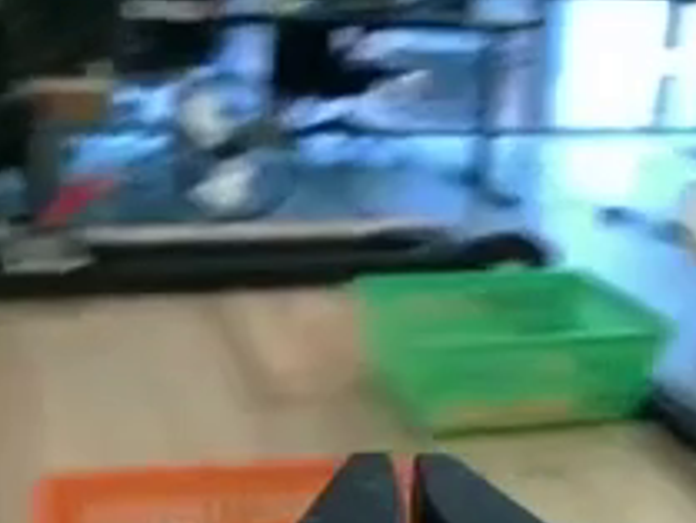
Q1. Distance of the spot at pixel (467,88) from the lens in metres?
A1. 5.14

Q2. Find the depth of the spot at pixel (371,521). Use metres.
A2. 0.09

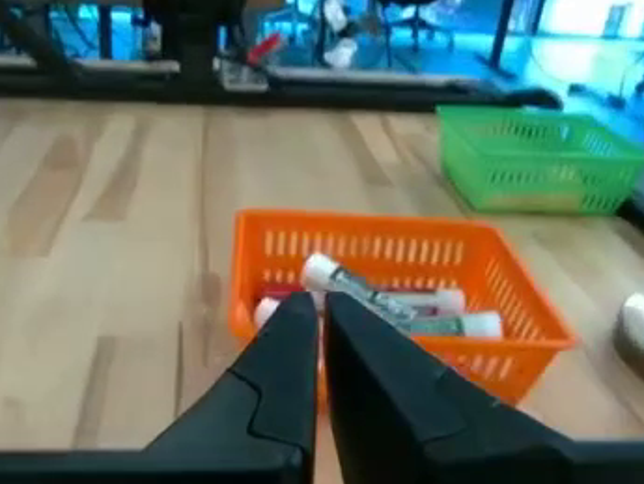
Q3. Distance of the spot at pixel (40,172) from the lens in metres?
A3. 0.49

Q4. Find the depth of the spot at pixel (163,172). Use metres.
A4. 0.52

